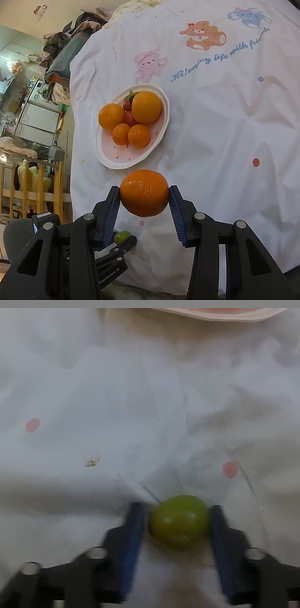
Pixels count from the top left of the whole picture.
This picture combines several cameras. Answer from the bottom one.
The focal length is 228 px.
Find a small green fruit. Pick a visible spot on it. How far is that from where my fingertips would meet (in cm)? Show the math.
Where the fingertips would meet: at (174, 512), depth ≈ 13.1 cm
Small green fruit: at (179, 520), depth ≈ 10.6 cm
Forward = object depth - fingertip depth = 10.6 - 13.1 = -2.5 cm
Right of the fingertips ≈ 0.2 cm
Down from the fingertips ≈ -0.3 cm
Total distance = √(forward² + right² + down²) = √((-2.5)² + 0.2² + (-0.3)²) = 2.5 cm
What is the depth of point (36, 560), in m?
0.105
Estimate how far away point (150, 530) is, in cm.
11.3
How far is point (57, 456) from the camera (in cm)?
11.8
